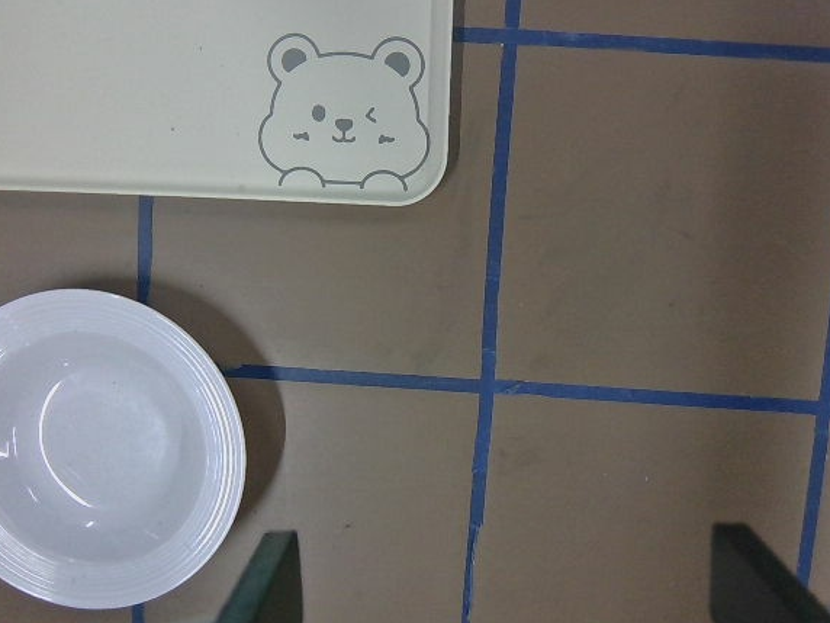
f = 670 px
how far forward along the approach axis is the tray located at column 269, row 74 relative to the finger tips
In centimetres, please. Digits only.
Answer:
31
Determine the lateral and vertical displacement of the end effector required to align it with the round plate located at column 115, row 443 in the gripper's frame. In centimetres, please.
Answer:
25 to the left and 8 down
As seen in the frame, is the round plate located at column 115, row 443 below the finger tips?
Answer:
No
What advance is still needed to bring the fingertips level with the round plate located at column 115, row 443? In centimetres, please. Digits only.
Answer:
31
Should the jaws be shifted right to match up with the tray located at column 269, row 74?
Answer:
No
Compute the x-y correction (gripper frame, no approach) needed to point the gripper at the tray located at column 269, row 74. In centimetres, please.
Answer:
13 to the left and 17 up
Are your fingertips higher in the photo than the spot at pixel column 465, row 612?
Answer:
Yes
